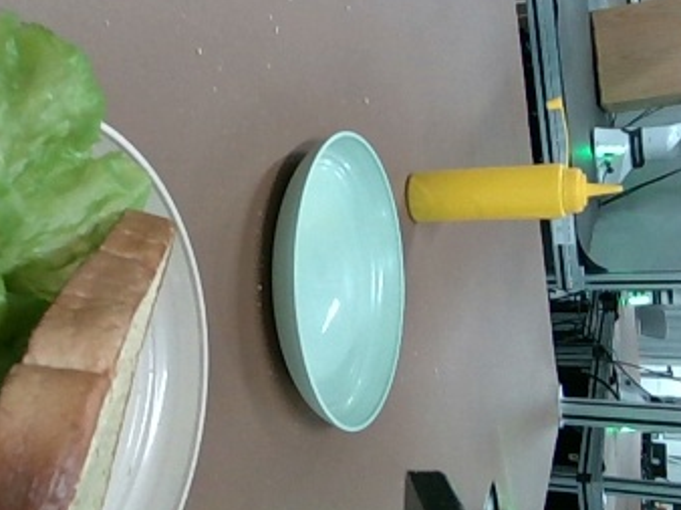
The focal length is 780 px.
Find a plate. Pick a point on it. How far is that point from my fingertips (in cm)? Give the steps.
Where the fingertips would meet: pixel (179, 487), depth ≈ 16.4 cm
Plate: pixel (335, 263), depth ≈ 54.7 cm
Ahead = object depth - fingertip depth = 54.7 - 16.4 = 38.3 cm
Right of the fingertips ≈ 8.5 cm
Down from the fingertips ≈ -1.3 cm
Straight-line distance = sqrt(ahead^2 + right^2 + down^2) = sqrt(38.3^2 + 8.5^2 + (-1.3)^2) = 39.3 cm
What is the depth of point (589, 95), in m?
2.584
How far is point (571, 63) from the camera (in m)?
2.212
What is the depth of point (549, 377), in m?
1.425
